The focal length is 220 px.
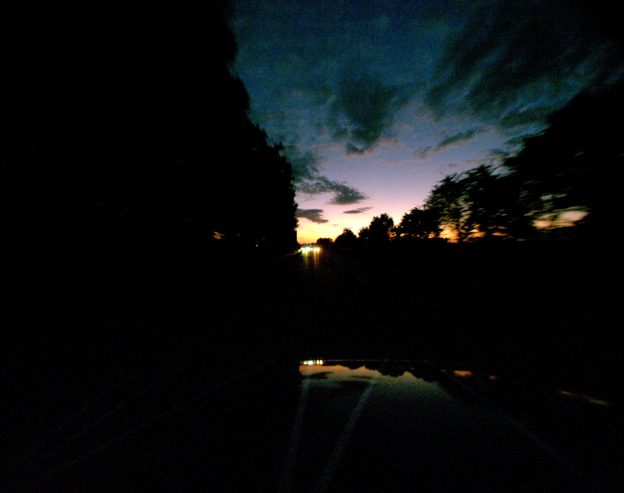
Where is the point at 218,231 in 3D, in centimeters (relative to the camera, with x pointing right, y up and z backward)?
(-644, 120, -1490)

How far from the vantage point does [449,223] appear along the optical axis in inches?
1286

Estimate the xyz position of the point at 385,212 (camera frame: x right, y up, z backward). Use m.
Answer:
(21.24, 10.63, -64.63)

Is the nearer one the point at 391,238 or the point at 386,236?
the point at 386,236

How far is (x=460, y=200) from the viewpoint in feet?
103

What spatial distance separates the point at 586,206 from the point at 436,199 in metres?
13.7

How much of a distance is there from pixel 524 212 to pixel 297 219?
26014 mm

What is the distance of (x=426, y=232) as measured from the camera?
3944cm

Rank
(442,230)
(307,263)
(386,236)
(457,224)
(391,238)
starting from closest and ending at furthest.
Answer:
(307,263), (457,224), (442,230), (386,236), (391,238)

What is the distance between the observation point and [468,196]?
2826 centimetres

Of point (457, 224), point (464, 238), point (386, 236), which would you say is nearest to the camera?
point (457, 224)

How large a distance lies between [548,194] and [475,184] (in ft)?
42.5

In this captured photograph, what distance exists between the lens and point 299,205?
38704mm

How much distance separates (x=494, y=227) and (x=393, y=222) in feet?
112

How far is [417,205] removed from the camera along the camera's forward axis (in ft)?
122

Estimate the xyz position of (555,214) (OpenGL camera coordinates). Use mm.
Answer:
(22119, 3148, -20031)

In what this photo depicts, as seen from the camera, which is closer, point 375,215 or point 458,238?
point 458,238

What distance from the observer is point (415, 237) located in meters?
48.4

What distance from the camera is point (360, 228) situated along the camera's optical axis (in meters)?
77.3

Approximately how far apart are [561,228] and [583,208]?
2.14 metres

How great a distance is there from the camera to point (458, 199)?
3093 centimetres

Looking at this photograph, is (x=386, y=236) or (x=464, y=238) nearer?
(x=464, y=238)

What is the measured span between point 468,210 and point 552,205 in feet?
26.3
